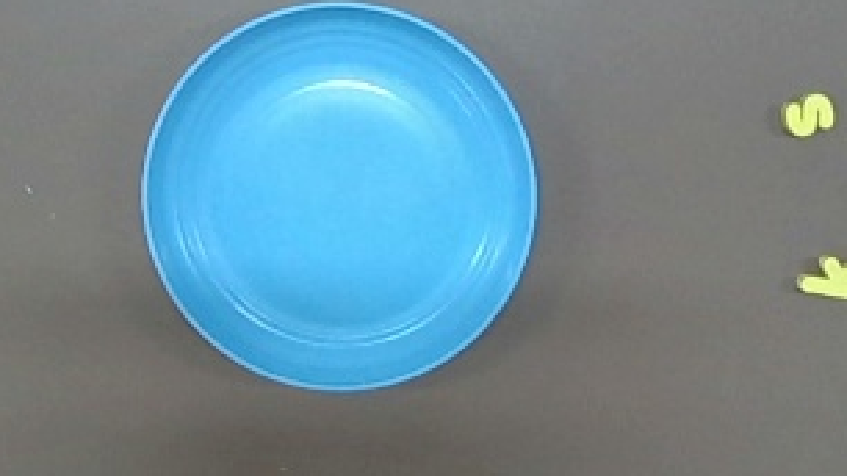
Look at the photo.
Quick check: width of the blue plate located at 339,164?
Answer:
7.8 in
From where this photo was taken, how far away is the blue plate located at 339,164?
Answer:
21.7 in
